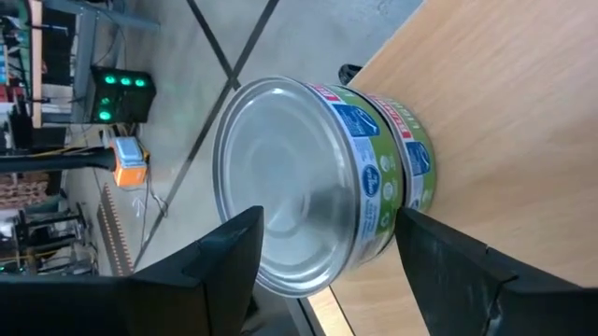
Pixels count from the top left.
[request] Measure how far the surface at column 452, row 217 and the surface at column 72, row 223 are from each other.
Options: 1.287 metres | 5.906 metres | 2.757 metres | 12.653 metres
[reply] 5.906 metres
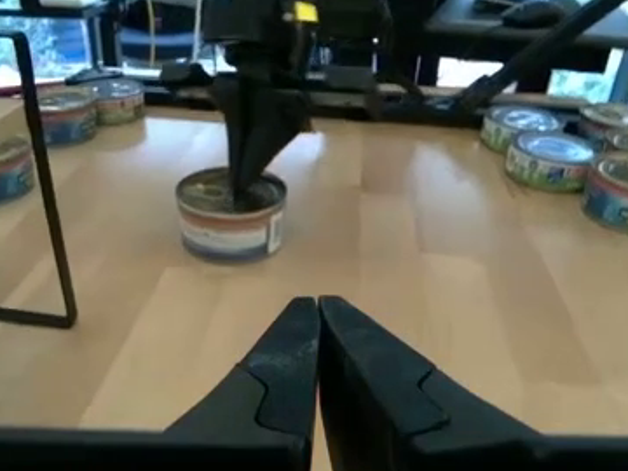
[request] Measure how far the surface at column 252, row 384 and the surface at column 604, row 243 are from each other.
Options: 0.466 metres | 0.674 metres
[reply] 0.466 metres
